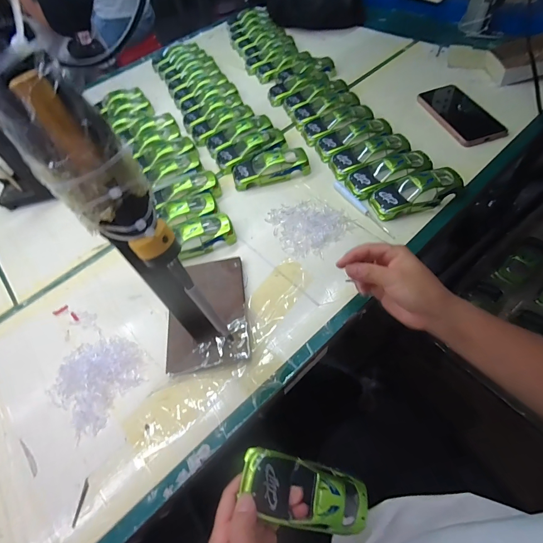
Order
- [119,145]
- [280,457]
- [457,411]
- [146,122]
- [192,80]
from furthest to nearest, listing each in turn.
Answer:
1. [457,411]
2. [192,80]
3. [146,122]
4. [280,457]
5. [119,145]

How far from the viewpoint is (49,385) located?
383 millimetres

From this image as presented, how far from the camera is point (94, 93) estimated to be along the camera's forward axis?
767mm

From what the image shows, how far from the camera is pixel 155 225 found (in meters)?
0.20

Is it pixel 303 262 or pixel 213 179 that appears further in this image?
pixel 213 179

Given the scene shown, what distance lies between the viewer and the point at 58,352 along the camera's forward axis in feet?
1.34

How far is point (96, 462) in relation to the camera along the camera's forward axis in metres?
0.34

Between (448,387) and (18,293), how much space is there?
0.98 metres

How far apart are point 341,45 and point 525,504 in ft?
3.76

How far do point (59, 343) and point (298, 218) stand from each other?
0.37 m

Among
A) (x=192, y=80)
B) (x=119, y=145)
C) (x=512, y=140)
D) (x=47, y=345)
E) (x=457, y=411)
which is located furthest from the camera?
(x=457, y=411)

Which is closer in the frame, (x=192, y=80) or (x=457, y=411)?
(x=192, y=80)

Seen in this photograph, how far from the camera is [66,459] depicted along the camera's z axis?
33.9cm

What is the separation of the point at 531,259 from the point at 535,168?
21.72 inches

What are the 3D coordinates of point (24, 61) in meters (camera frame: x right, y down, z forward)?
(-0.113, -0.096, 0.144)

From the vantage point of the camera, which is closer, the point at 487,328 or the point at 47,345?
the point at 487,328

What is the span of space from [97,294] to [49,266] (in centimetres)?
12.0

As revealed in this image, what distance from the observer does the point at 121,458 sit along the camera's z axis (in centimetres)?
33.4

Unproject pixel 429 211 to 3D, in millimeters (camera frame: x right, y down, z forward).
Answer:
(230, -87, 458)

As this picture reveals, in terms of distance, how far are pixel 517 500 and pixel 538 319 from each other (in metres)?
0.52

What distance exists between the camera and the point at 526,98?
523mm

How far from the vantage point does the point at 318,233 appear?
1.492ft

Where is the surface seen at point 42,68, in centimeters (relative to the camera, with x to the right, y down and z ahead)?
(-10.7, -9.5, 14.8)
